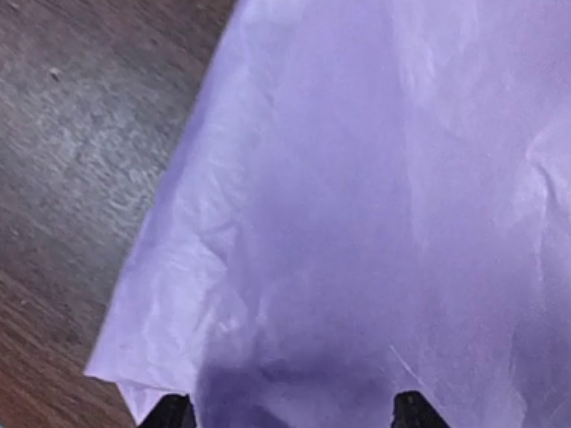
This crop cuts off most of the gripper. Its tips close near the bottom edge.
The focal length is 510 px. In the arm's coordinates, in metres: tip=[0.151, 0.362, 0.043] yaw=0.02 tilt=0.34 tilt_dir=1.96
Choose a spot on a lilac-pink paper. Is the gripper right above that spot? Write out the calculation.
Lilac-pink paper: at (461, 178)
Where the gripper would land: (306, 348)
Error right in the image ~ 0.037 m
Error up in the image ~ 0.044 m
Image right, in the arm's axes = (cos(yaw), sin(yaw)) = (cos(0.02), sin(0.02)) = (1.000, 0.020)
Image up, in the arm's axes = (-sin(yaw), cos(yaw)) = (-0.020, 1.000)
Move = error right * image right + error up * image up = 0.037 * (1.000, 0.020) + 0.044 * (-0.020, 1.000) = (0.036, 0.045) m
Target = tip + move = (0.151, 0.362) + (0.036, 0.045) = (0.187, 0.407) m
Length of the move = sqrt(0.036**2 + 0.045**2) = 0.058 m
Lined up (within 0.02 m)? 0.058 >= 0.02, so no
